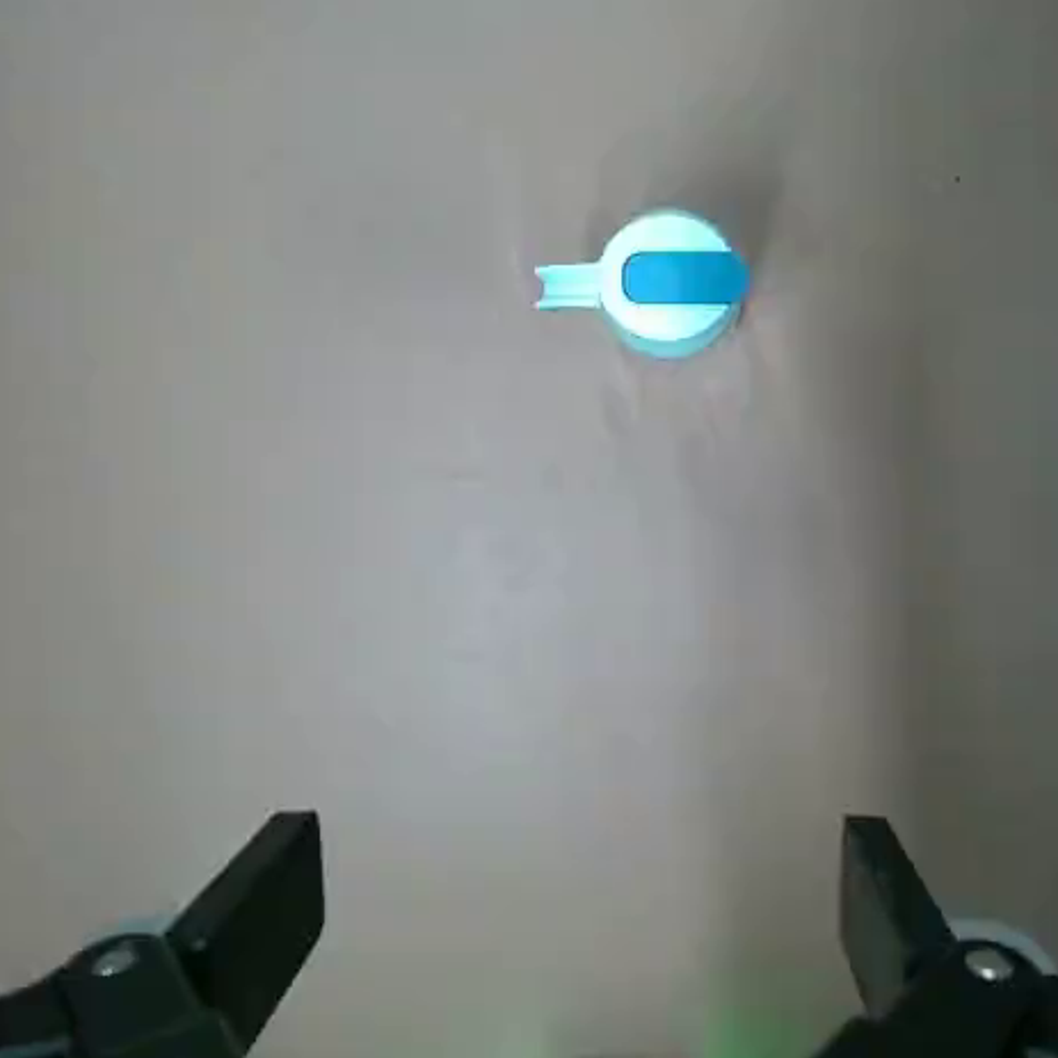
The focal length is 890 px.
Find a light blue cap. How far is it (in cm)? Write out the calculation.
Pixel: (668, 279)
Opposite edges: (618, 335), (673, 212)
Size in pixels = sqrt((673 - 618)^2 + (335 - 212)^2) = 135 px
True size: about 5.7 cm
Distance = focal length * true size / size in pixels = 890 * 5.7 / 135 = 37.6 cm
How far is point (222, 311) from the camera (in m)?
0.585
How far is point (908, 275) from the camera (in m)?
0.560
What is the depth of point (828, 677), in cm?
61.6
